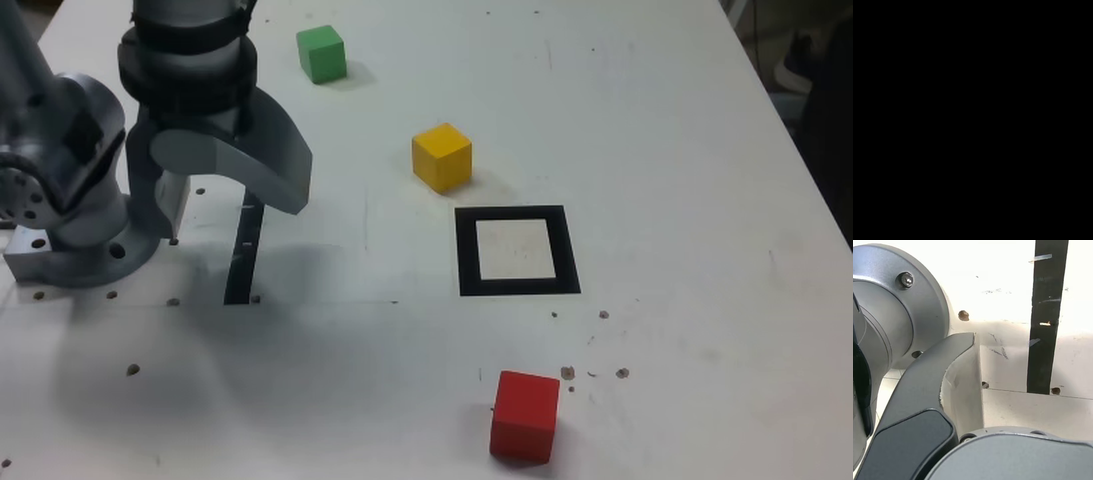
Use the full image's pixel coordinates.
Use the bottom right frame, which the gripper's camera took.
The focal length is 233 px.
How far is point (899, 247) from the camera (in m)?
0.169
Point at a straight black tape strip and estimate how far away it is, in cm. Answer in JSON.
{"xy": [1048, 303], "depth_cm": 16.7}
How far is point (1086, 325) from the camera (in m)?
0.170
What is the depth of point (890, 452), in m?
0.064
